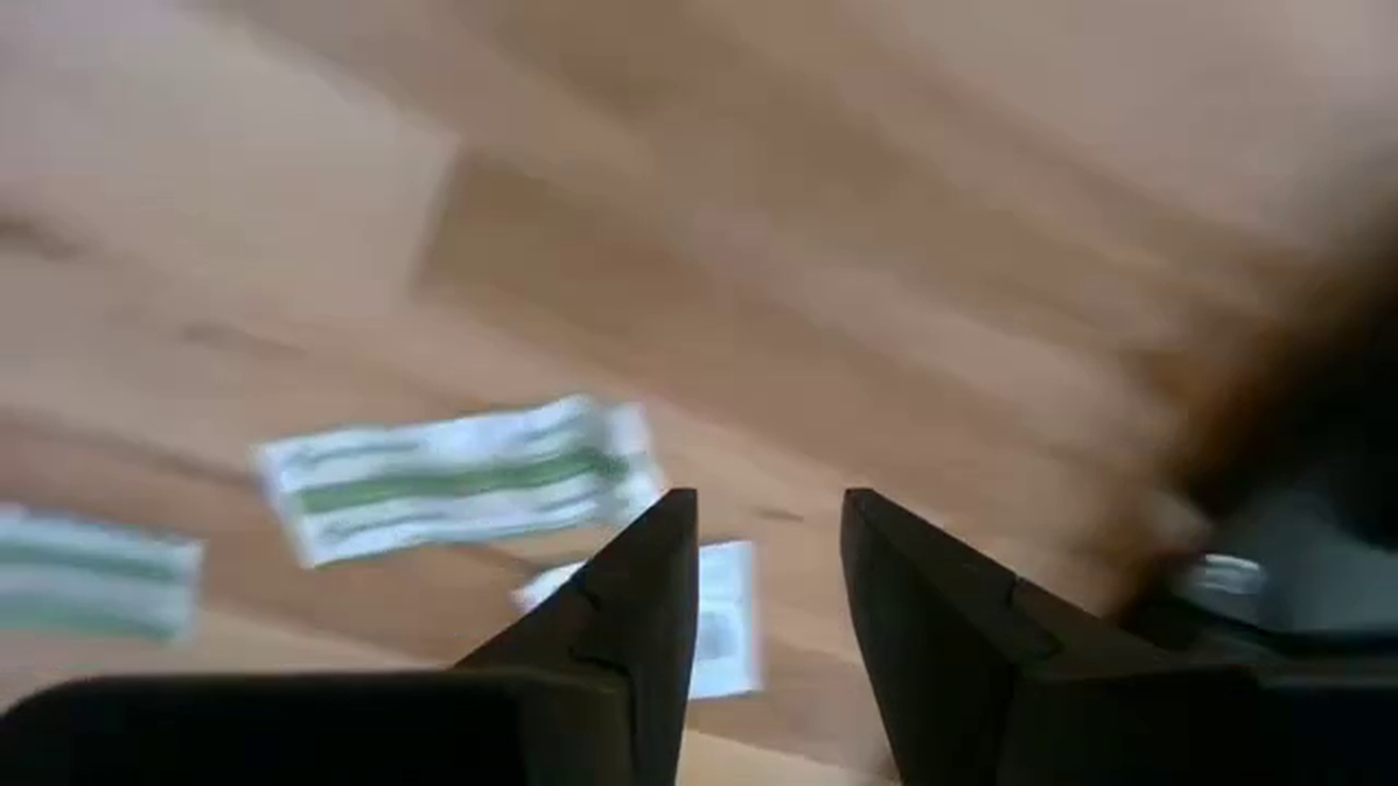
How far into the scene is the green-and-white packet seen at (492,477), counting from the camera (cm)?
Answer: 16.2
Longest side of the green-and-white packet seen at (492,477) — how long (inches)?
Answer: 3.4
